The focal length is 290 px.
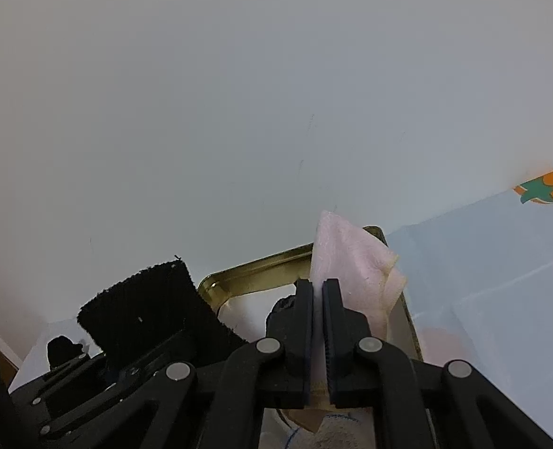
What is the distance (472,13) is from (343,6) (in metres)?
0.140

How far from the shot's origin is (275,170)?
0.320 m

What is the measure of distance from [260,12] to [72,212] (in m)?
0.414

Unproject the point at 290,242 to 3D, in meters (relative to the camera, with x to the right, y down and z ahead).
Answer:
(0.017, 0.023, 0.372)

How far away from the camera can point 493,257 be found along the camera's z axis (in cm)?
22.4

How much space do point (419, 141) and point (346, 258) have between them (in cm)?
20.8

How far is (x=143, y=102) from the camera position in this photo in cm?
29.1

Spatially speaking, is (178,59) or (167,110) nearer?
(178,59)

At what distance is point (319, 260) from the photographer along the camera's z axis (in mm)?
139

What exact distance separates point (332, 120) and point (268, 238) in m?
0.170

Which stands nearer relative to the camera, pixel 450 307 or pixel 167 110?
pixel 450 307

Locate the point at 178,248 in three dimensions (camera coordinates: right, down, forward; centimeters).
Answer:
(-14.2, 3.5, 40.3)

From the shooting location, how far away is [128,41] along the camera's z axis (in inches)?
9.83

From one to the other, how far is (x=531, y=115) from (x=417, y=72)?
6.56 inches

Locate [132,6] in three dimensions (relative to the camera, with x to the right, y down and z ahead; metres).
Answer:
(-0.170, -0.236, 0.224)

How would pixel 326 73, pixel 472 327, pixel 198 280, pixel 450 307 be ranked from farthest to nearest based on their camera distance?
pixel 198 280, pixel 326 73, pixel 450 307, pixel 472 327

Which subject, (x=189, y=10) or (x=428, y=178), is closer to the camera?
(x=189, y=10)

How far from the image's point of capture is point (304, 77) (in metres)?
0.259

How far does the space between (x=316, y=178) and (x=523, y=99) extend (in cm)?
27.7

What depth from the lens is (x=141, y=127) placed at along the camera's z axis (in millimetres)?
308

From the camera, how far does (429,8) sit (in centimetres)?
19.6

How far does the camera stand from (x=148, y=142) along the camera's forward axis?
1.044 ft

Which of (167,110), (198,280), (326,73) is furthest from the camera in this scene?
(198,280)
